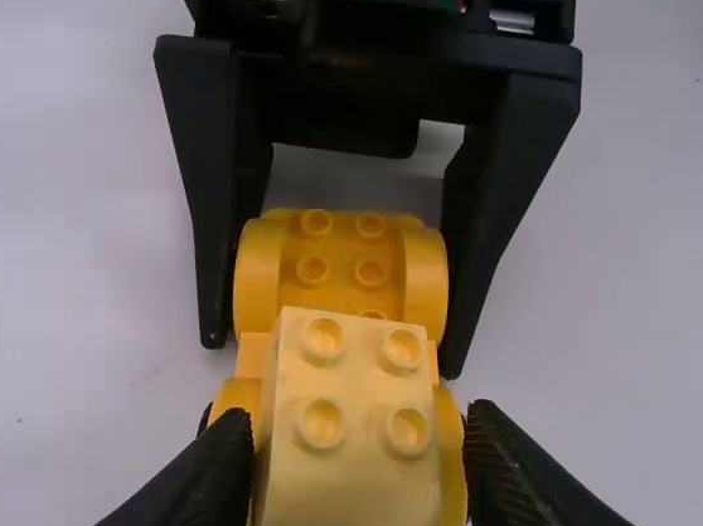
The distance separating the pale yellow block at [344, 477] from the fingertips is 1.0 centimetres.
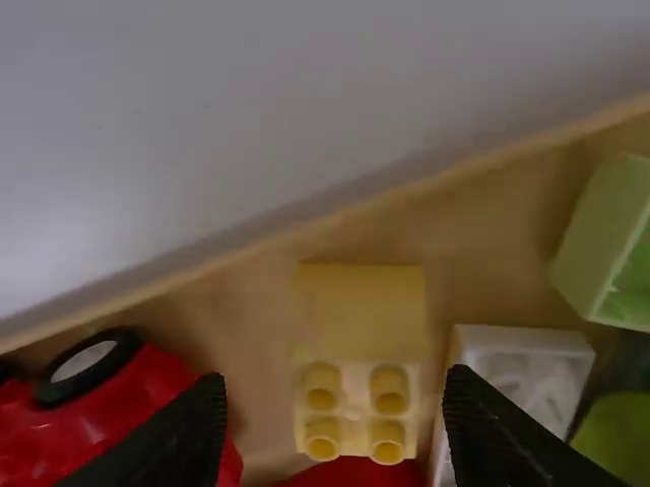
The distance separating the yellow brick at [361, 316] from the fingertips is 1.9 centimetres.
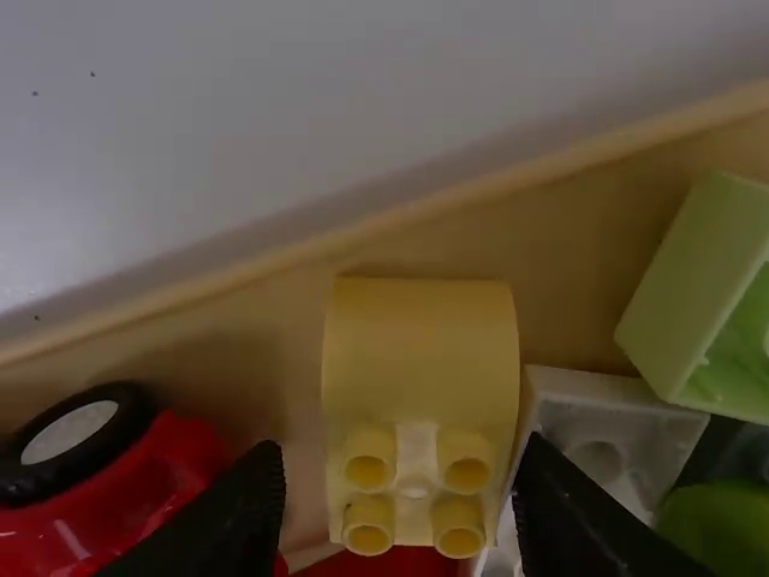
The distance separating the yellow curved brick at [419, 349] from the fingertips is 3.1 centimetres.
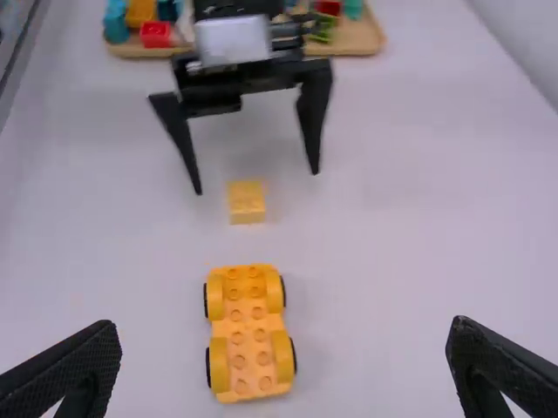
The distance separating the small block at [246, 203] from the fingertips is 21.4 centimetres.
